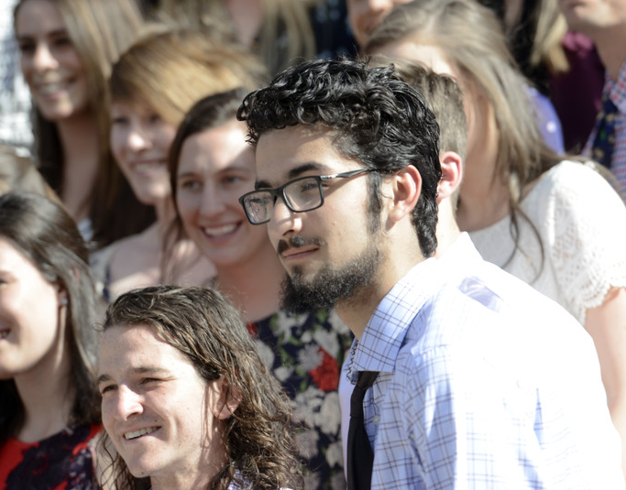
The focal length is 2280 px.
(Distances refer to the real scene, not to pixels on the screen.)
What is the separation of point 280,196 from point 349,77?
0.26m

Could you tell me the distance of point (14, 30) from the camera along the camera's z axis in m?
9.62

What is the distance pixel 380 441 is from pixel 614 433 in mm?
579

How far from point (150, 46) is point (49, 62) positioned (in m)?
1.06

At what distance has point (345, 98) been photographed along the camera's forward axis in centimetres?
404

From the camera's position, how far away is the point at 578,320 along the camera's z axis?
561cm

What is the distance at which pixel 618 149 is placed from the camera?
690 centimetres

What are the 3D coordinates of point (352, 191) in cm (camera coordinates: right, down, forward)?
(7, -9, 397)

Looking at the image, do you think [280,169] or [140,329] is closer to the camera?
[280,169]

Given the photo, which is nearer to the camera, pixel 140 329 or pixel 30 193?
pixel 140 329

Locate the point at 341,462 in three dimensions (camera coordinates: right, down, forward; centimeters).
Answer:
(8, 60, 633)

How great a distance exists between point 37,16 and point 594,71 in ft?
7.30

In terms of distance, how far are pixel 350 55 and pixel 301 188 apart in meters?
5.09

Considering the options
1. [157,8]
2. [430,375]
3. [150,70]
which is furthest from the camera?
[157,8]

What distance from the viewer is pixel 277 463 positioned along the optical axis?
4.81 m

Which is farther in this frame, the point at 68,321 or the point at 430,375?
the point at 68,321

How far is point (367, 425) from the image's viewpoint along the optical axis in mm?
3831

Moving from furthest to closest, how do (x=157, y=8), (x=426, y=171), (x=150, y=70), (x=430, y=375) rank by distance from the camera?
1. (x=157, y=8)
2. (x=150, y=70)
3. (x=426, y=171)
4. (x=430, y=375)

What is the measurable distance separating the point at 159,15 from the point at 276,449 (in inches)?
187

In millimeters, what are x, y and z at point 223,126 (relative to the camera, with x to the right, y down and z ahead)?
(-275, -361, 6977)

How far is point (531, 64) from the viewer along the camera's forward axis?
840 cm

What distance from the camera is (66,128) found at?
362 inches

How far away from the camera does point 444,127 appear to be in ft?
17.0
